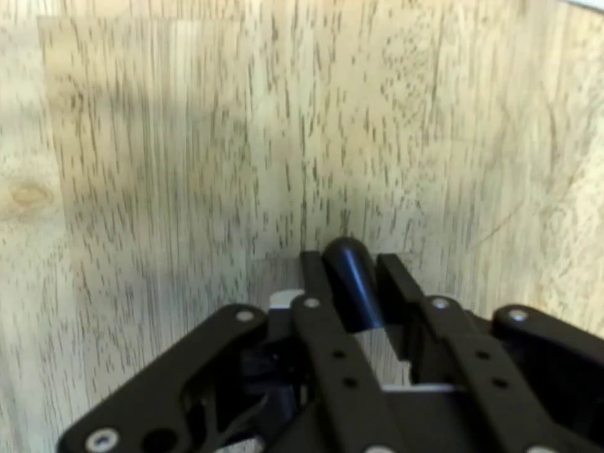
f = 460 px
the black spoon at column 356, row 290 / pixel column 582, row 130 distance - 11 centimetres.
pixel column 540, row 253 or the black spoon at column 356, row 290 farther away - Pixel column 540, row 253.
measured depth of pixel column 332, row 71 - 16 centimetres.
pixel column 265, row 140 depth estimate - 16 centimetres.
